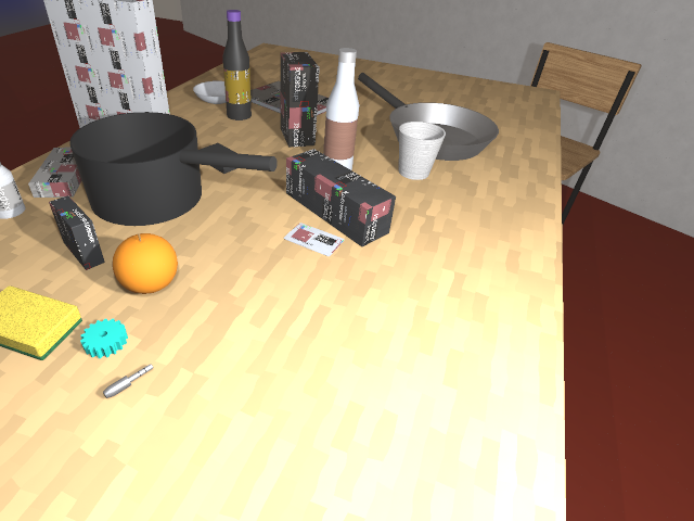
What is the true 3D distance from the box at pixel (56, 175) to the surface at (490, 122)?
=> 91.1 centimetres
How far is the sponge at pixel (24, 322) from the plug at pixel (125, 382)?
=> 15.6 centimetres
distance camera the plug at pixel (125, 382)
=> 49.5 centimetres
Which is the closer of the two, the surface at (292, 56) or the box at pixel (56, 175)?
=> the box at pixel (56, 175)
